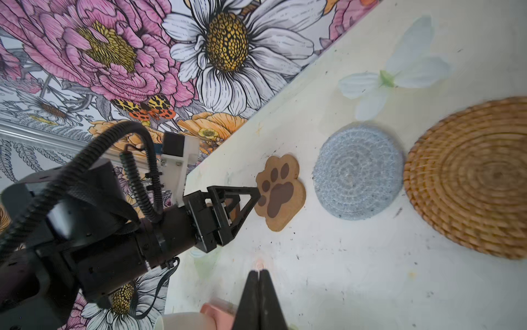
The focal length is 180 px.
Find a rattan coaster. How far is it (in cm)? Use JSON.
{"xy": [465, 167], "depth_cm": 14.6}
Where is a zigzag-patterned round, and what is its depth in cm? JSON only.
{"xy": [357, 172], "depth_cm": 21.2}
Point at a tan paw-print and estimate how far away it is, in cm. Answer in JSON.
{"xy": [282, 191], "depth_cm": 30.1}
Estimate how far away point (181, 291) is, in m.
0.563
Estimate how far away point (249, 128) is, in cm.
46.1
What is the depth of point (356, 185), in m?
0.210
